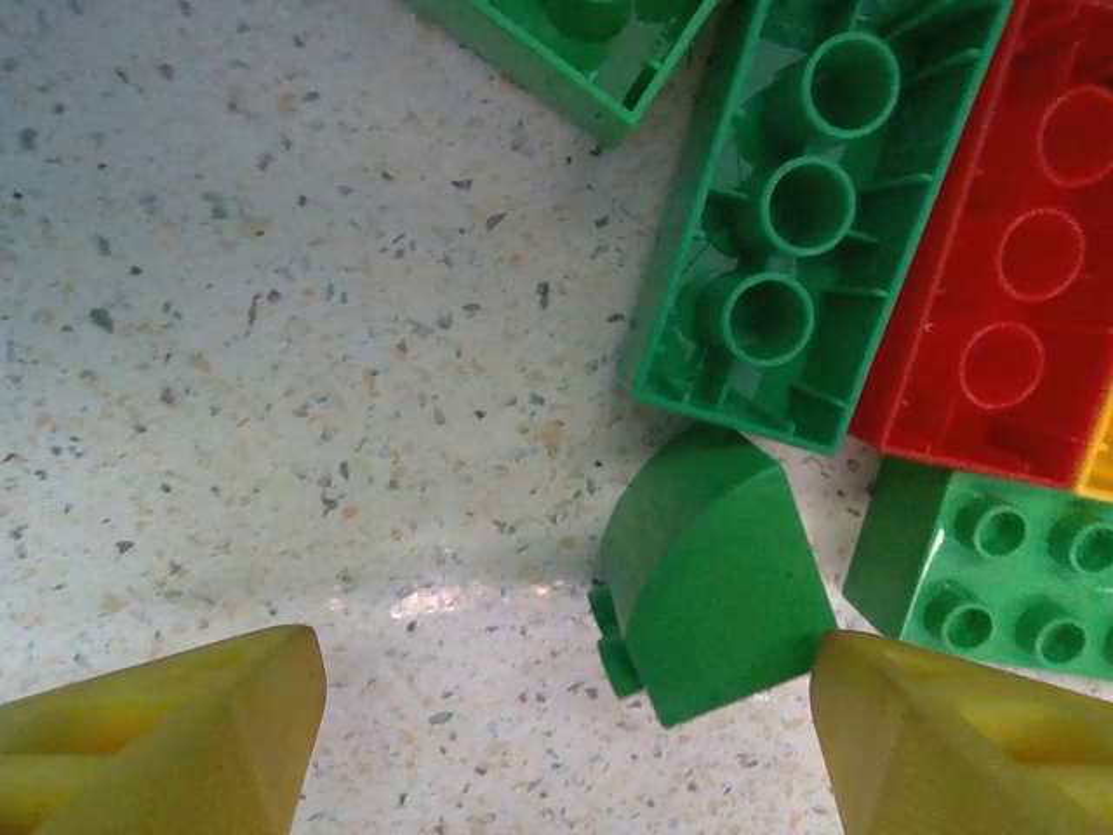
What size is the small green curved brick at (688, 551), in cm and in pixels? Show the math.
Physical span ≈ 4.0 cm
Opposite edges: (655, 456), (740, 698)
Apparent span = √((740 − 655)² + (698 − 456)²) = 256 px
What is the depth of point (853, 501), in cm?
12.4
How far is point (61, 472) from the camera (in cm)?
11.5
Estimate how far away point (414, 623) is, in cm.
12.4
